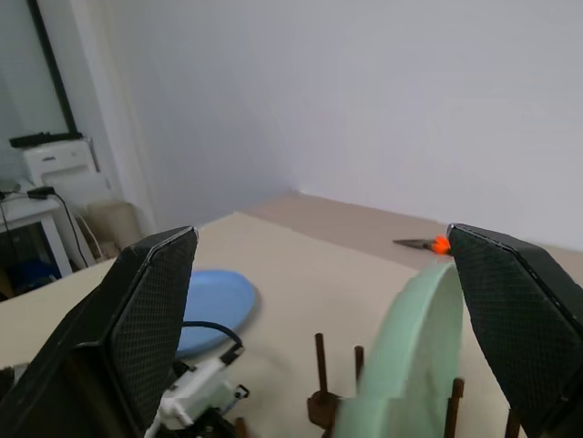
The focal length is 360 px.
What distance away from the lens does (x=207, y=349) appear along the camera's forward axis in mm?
430

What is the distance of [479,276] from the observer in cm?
8.6

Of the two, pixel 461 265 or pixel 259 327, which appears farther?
pixel 259 327

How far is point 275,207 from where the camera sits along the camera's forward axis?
2.856 ft

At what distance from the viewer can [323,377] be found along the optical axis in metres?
0.331

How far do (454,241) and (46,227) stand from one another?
1.443 m

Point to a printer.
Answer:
(55,162)

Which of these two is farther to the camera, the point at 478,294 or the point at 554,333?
the point at 478,294

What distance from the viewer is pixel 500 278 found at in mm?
77

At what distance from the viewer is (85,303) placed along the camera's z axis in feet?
0.209

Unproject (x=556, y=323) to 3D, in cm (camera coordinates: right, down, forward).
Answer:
(4.7, 1.8, 6.2)

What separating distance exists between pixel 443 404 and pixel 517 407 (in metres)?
0.201

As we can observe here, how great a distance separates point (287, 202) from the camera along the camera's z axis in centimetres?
89.2

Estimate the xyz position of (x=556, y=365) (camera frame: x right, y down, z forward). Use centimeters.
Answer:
(4.7, 2.6, 6.2)

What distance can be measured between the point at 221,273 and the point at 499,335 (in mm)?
525

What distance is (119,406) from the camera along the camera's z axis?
0.062 m

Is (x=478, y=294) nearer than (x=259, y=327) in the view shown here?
Yes
